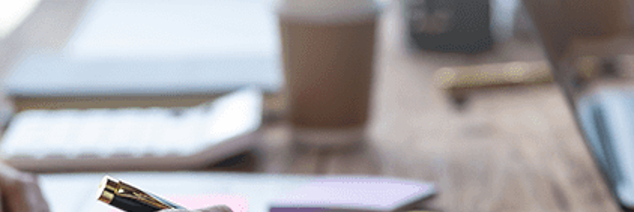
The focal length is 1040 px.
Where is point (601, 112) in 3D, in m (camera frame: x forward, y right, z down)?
(1.15, 0.32, 0.01)

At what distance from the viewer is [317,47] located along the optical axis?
3.61 ft

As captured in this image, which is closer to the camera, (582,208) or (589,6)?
(582,208)

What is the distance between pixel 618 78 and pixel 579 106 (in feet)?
0.93

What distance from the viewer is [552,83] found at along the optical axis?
139 centimetres

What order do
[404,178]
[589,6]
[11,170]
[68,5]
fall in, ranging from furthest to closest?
[68,5] → [589,6] → [404,178] → [11,170]

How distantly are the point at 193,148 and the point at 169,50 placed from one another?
0.40 m

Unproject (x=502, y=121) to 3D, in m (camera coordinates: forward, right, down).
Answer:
(1.24, 0.22, 0.02)

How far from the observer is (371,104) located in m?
1.15

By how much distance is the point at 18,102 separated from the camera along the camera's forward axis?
1198 mm

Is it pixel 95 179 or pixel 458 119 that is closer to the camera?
pixel 95 179

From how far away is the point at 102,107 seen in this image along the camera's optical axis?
1.21 meters

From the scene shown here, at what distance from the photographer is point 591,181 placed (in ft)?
3.26

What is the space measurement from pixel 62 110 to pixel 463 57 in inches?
25.4

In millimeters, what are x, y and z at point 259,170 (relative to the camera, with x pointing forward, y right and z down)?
(1048, -57, 64)

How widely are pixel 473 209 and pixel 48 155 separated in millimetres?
416

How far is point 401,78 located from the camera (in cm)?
146

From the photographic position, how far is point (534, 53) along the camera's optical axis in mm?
1581

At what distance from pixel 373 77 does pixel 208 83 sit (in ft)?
0.64

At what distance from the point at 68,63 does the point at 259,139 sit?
13.3 inches

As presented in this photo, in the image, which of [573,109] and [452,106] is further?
[452,106]

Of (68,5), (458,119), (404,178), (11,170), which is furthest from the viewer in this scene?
(68,5)

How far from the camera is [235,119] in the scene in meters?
1.09
